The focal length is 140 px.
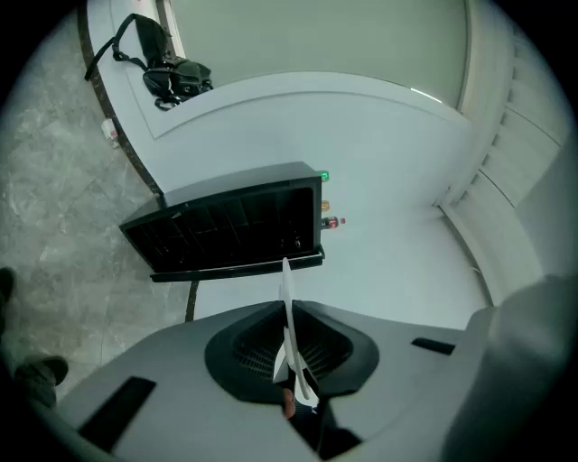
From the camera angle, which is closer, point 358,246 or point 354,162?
point 354,162

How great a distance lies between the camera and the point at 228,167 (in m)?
0.658

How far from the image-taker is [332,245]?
98.9 centimetres

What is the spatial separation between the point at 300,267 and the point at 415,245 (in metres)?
1.015

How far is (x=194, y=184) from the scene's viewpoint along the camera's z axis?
65.0 cm

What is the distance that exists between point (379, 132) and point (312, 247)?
73.9 centimetres

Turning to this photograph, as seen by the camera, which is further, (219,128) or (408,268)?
(408,268)

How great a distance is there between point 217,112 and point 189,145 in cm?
22.6

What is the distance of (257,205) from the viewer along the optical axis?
76.7 centimetres

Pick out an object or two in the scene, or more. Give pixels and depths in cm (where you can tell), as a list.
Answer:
- fridge (230,230): 84.3 cm
- plate (287,329)

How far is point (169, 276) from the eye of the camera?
617 millimetres

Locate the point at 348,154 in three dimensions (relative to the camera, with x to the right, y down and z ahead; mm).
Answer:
(326, -428, 663)

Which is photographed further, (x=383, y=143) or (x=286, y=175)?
(x=383, y=143)

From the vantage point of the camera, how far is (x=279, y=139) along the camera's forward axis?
0.591m

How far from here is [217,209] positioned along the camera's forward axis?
752 mm

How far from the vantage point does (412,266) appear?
31.45 inches

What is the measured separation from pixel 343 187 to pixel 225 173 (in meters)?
0.705

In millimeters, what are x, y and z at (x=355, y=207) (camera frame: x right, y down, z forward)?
(477, -173, 920)
